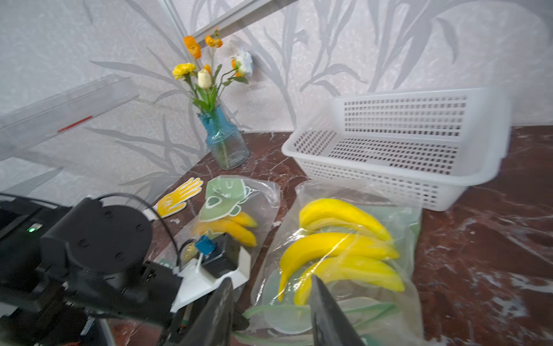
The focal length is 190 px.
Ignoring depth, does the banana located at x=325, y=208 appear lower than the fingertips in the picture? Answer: no
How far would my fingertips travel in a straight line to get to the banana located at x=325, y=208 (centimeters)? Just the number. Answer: 26.3
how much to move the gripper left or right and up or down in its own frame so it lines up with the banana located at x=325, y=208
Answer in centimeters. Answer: right: 9.4; down: 11.3
